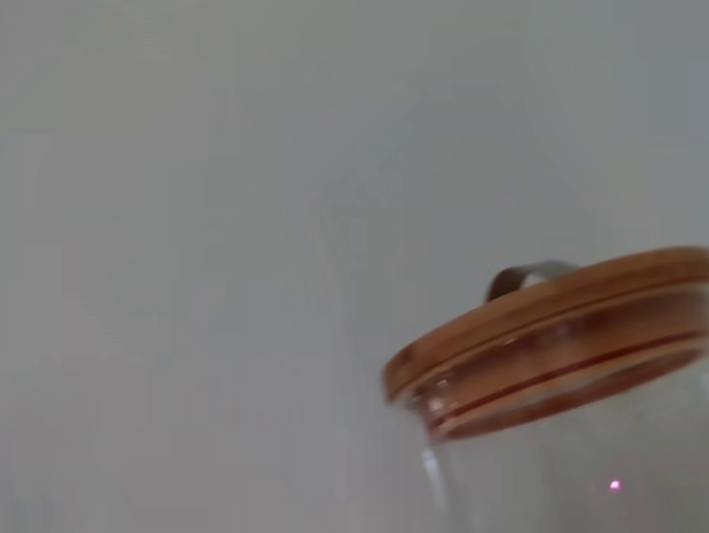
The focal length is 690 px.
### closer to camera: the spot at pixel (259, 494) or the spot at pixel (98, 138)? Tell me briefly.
The spot at pixel (259, 494) sits closer.

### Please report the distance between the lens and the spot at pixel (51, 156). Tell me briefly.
Roughly 22 inches.

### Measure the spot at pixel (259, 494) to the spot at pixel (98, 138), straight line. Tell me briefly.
~12 inches

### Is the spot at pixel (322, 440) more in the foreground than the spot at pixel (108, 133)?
yes

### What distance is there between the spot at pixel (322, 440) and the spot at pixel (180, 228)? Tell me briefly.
Roughly 7 inches in a straight line.

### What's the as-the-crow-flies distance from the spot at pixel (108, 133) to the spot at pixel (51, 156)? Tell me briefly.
approx 2 inches

